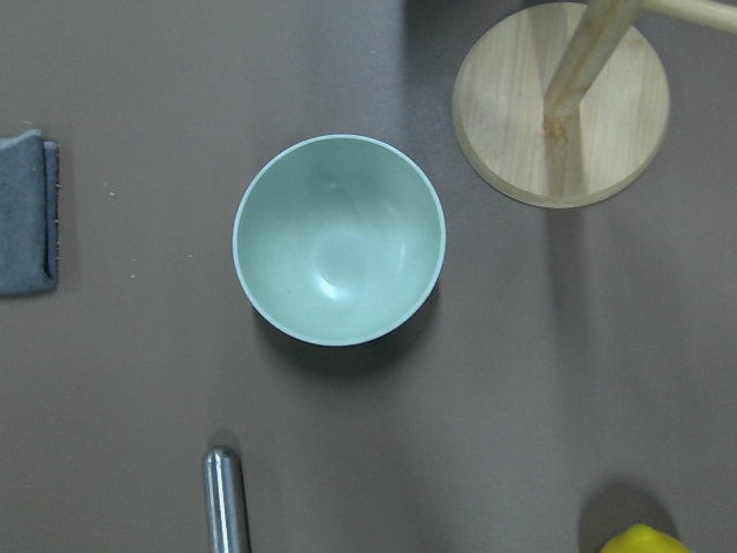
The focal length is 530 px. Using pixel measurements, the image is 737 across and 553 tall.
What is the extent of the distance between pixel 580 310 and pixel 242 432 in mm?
252

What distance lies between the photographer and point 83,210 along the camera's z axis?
413 millimetres

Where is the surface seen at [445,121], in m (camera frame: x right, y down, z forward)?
(0.055, -0.113, 0.393)

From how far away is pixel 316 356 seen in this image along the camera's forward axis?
0.381 m

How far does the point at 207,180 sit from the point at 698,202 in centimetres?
35.3

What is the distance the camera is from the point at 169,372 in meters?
0.390

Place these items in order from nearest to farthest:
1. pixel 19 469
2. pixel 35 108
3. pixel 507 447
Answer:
pixel 507 447, pixel 19 469, pixel 35 108

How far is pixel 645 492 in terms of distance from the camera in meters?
0.348

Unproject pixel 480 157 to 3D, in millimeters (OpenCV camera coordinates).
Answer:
(78, -83, 376)

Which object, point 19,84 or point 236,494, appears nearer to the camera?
point 236,494

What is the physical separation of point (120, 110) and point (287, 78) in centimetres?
13.6

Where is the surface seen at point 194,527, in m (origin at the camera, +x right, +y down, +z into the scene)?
(-0.124, 0.178, 0.375)

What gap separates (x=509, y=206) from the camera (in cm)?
38.1

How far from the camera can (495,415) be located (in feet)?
1.193

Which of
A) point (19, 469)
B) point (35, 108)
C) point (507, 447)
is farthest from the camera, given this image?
point (35, 108)

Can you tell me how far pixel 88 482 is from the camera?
387mm

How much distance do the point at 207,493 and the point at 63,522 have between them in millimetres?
119

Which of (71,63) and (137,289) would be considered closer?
(137,289)

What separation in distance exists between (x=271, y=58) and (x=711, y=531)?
1.483ft

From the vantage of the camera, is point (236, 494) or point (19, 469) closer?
point (236, 494)

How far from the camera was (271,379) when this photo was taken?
0.382 m

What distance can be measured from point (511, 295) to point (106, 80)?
35.7 centimetres

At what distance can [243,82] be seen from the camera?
41.2cm
